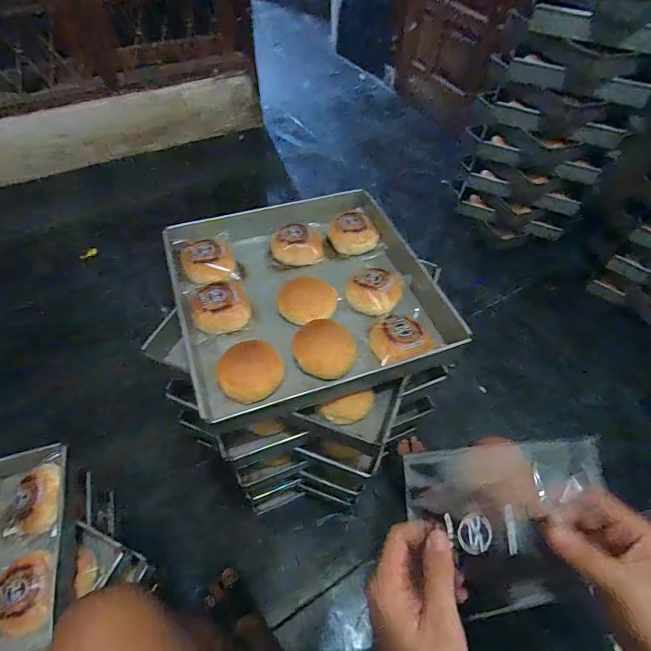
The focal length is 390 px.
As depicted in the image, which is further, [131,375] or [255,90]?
[255,90]

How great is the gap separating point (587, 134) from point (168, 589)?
1.684 metres

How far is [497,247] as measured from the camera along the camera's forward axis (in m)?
1.660

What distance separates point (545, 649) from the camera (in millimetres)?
382

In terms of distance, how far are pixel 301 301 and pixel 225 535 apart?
2.157 feet

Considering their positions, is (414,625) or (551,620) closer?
(414,625)

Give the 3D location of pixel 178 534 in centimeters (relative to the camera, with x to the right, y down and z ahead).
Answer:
(-34.4, 48.8, 92.1)

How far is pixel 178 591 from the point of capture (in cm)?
85.4

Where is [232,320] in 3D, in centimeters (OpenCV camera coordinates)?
(-15.4, -0.8, 65.3)

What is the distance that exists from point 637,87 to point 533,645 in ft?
4.940

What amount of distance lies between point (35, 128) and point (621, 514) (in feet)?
7.323

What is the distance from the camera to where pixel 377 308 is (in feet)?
2.163

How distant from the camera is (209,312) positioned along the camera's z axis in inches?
25.23

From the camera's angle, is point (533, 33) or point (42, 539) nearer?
point (42, 539)

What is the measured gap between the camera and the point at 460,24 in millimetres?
1944

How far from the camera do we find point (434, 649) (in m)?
0.278

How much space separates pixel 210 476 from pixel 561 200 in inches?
58.26

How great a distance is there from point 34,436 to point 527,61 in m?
1.829

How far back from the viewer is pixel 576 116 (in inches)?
47.85

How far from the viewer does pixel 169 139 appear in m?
1.967

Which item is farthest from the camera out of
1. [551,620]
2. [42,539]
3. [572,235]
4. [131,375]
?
[572,235]

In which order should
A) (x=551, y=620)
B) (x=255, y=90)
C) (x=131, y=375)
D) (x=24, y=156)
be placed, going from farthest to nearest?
(x=255, y=90) → (x=24, y=156) → (x=131, y=375) → (x=551, y=620)

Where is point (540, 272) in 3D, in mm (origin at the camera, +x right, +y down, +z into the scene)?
(873, -214, 1601)
